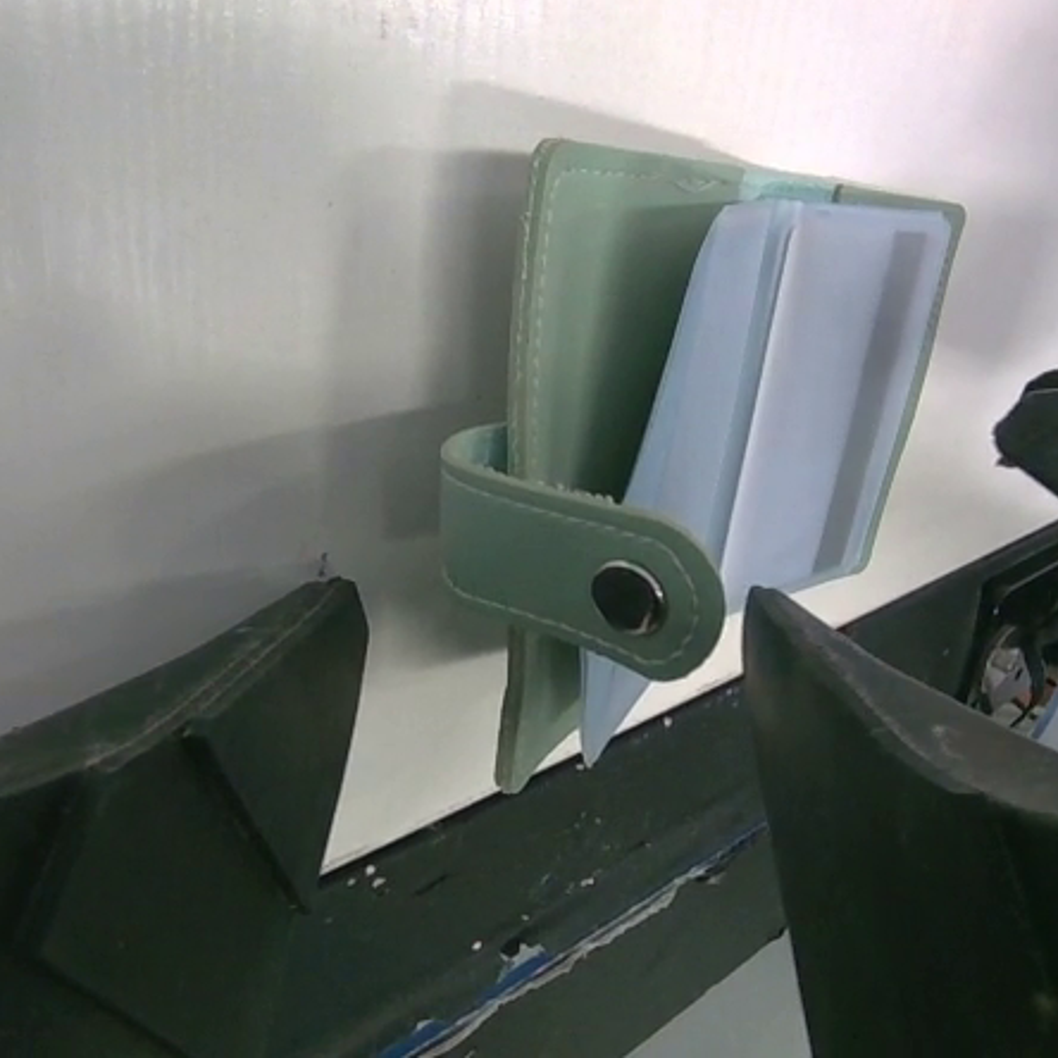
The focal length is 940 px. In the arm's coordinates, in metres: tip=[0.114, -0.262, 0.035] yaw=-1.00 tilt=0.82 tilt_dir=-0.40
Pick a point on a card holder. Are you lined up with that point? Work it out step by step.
Card holder: at (580, 570)
Spot straight below the gripper: (453, 534)
Gap right in the picture ≈ -0.012 m, after correcting for the viewing angle (in raw pixels, the point is right of the landing spot)
Gap up in the picture ≈ 0.020 m, after correcting for the viewing angle (in raw pixels, the point is below the landing spot)
Picture right, in the arm's axes = (cos(yaw), sin(yaw)) = (cos(-1.00), sin(-1.00)) = (0.540, -0.841)
Picture up, in the arm's axes = (-sin(yaw), cos(yaw)) = (0.841, 0.540)
Move = gap right · picture right + gap up · picture up = -0.012 · (0.540, -0.841) + 0.020 · (0.841, 0.540) = (0.010, 0.021) m
Target = tip + move = (0.114, -0.262) + (0.010, 0.021) = (0.124, -0.241) m
Distance to move = √(0.010² + 0.021²) = 0.023 m
Lined up (within 0.02 m)? 0.023 ≥ 0.02, so no
